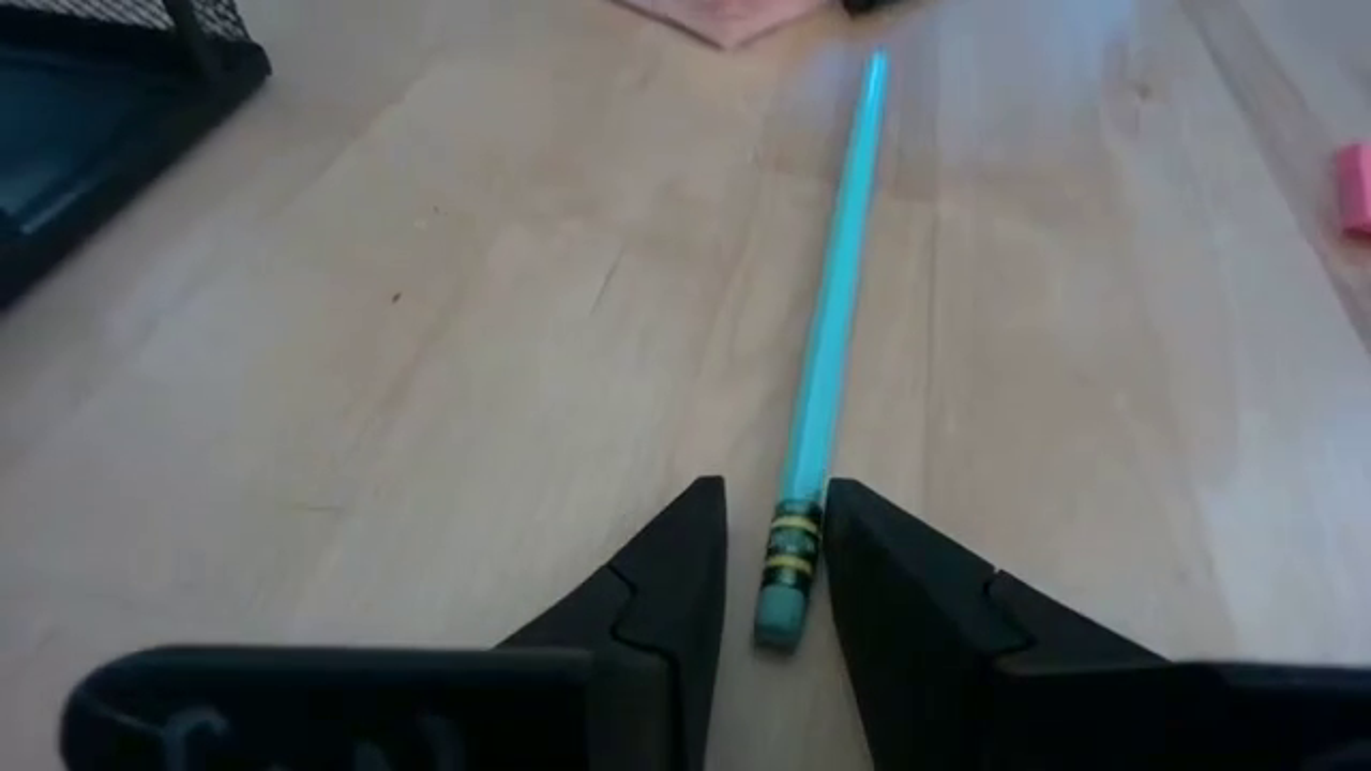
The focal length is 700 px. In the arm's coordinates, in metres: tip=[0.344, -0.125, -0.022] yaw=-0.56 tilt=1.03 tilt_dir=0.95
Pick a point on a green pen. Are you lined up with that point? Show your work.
Green pen: at (827, 352)
Where the gripper would land if lowered straight down: (755, 513)
Offset right in the image ≈ 0.011 m
Offset up in the image ≈ 0.020 m
Image right, in the arm's axes = (cos(yaw), sin(yaw)) = (cos(-0.56), sin(-0.56)) = (0.847, -0.531)
Image up, in the arm's axes = (-sin(yaw), cos(yaw)) = (0.531, 0.847)
Move = offset right × image right + offset up × image up = 0.011 × (0.847, -0.531) + 0.020 × (0.531, 0.847) = (0.020, 0.011) m
Goal = tip + move = (0.344, -0.125) + (0.020, 0.011) = (0.364, -0.114) m
Length of the move = √(0.020² + 0.011²) = 0.023 m
Lined up (within 0.02 m)? 0.023 ≥ 0.02, so no
